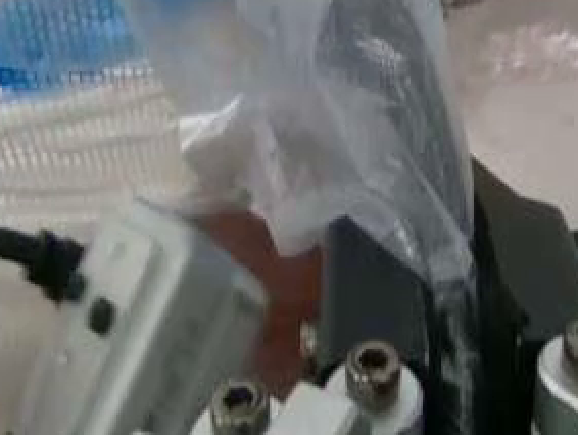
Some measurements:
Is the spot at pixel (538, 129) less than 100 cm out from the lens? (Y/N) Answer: Y
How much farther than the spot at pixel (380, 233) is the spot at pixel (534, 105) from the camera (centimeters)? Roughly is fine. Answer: Approx. 34 cm
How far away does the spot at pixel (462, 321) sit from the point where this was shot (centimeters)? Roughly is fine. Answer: Approx. 10 cm
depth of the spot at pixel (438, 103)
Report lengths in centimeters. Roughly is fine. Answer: Approx. 11 cm
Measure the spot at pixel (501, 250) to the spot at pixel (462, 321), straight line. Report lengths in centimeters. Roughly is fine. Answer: Approx. 1 cm
